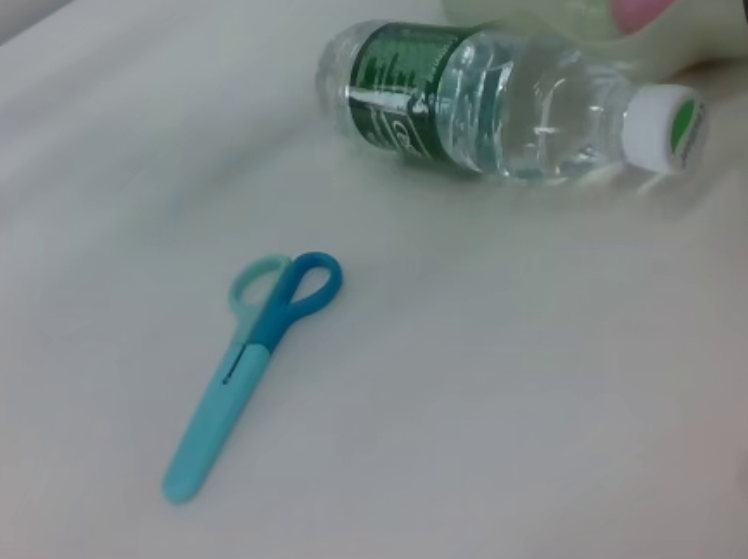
Would moving the bottle cap at [667, 114] a bit to the right, as the camera sees it, bring it sideways closer to the scissors at [265, 321]?
no
If paper is unrolled rightward across the image from beyond both, which of the scissors at [265, 321] or the bottle cap at [667, 114] vanishes under it first?
the scissors
If your eyes travel down the frame, which of the scissors at [265, 321] or the bottle cap at [667, 114] is the final one they meet?
the scissors
Pushing a blind up over this picture from the bottom, which disappears first: the bottle cap at [667, 114] or the scissors at [265, 321]?
the scissors
